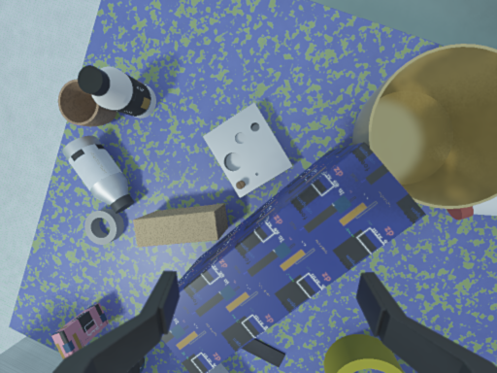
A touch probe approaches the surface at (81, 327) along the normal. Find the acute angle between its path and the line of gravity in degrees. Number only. 90
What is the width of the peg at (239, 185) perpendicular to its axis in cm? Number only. 1.1
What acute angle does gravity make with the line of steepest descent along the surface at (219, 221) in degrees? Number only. 1
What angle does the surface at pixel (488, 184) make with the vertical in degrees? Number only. 2
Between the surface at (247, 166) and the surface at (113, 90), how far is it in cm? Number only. 18.1
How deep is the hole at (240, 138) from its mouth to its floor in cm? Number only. 0.6
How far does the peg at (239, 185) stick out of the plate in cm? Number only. 1.2
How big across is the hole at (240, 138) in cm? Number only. 1.5
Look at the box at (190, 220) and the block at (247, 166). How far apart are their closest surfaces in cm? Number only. 2.9
